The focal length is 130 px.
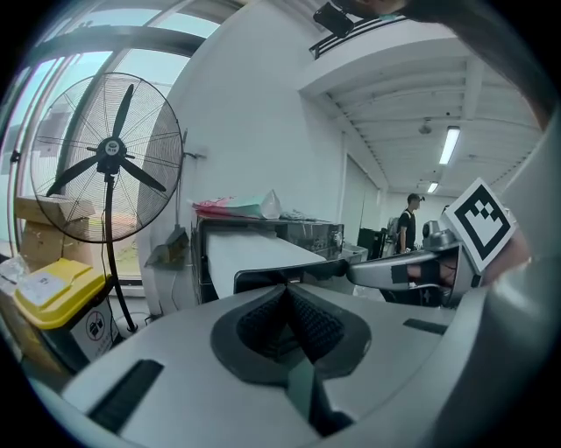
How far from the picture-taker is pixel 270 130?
3.397 feet

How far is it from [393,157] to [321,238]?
3571 mm

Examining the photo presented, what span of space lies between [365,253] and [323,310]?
1.937m

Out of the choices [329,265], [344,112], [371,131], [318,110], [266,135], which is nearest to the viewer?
[329,265]

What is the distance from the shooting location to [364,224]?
3.383 meters

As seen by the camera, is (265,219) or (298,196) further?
(298,196)

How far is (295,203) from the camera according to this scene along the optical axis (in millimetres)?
1363

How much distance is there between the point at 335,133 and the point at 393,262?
221.8 centimetres

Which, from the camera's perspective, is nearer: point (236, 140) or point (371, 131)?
point (236, 140)

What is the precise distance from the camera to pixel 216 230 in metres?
0.249

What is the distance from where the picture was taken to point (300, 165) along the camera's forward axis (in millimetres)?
1324

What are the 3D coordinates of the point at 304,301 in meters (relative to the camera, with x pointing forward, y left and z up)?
(0.083, -0.016, -0.054)

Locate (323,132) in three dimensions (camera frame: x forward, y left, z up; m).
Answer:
(1.505, -0.551, 1.205)

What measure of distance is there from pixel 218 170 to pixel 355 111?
7.057 feet

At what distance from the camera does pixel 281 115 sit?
1072 mm

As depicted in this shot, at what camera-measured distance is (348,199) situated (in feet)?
8.066

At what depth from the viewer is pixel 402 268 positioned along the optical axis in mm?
102
